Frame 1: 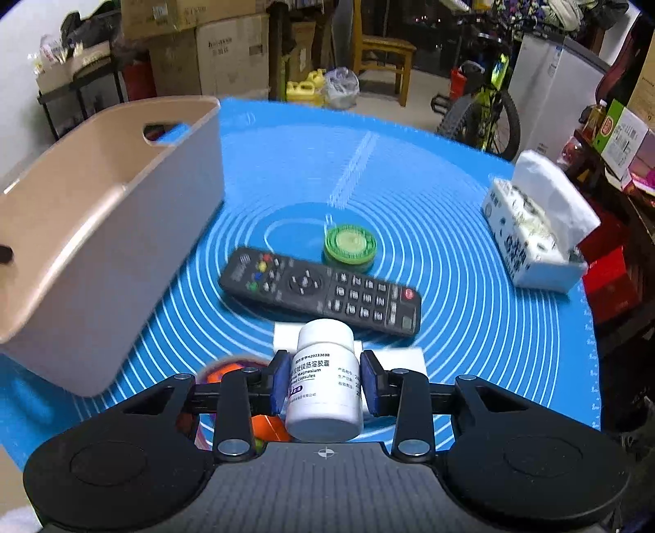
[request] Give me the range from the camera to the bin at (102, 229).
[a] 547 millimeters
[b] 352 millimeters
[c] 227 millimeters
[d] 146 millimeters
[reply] d
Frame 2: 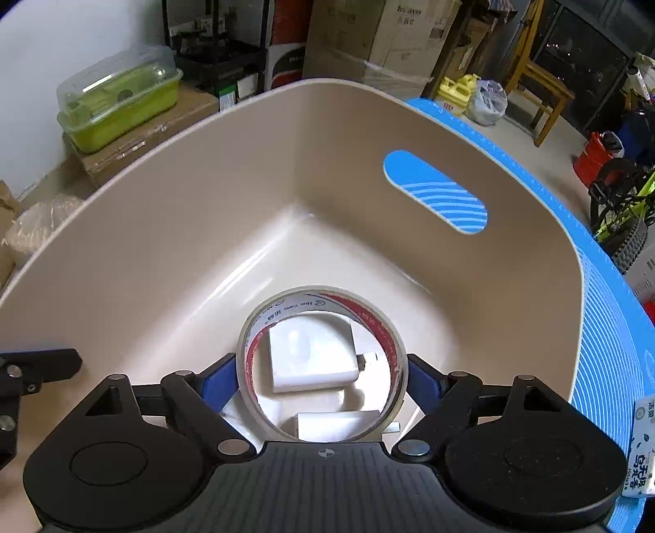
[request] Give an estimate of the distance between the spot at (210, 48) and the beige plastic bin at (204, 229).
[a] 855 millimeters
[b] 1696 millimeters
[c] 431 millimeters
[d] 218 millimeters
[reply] a
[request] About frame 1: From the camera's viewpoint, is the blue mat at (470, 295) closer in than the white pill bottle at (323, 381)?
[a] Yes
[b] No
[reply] b
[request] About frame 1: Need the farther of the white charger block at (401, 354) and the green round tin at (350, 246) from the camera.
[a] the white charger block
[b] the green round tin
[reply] b
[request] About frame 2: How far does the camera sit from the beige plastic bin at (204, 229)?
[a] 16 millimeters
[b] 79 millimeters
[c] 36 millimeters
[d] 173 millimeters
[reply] d
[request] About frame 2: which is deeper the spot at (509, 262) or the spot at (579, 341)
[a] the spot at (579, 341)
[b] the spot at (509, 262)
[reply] b
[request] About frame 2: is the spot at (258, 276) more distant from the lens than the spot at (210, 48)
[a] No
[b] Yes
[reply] a
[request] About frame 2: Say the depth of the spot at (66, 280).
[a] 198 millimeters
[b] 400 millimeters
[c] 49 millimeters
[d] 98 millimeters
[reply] d
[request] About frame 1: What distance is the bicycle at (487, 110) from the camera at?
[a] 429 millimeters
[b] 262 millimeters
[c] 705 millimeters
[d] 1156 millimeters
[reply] c
